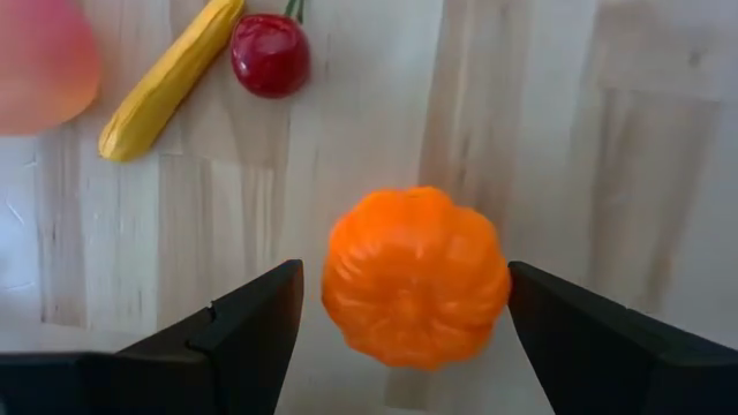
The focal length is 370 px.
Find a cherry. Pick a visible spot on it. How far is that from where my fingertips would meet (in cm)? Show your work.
Where the fingertips would meet: pixel (406, 276), depth ≈ 11.0 cm
Cherry: pixel (268, 54), depth ≈ 9.9 cm
Ahead = object depth - fingertip depth = 9.9 - 11.0 = -1.1 cm
Right of the fingertips ≈ -3.8 cm
Down from the fingertips ≈ -6.1 cm
Total distance = √(ahead² + right² + down²) = √((-1.1)² + (-3.8)² + (-6.1)²) = 7.3 cm
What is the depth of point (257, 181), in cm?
12.5
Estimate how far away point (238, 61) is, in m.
0.100
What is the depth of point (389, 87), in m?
0.118
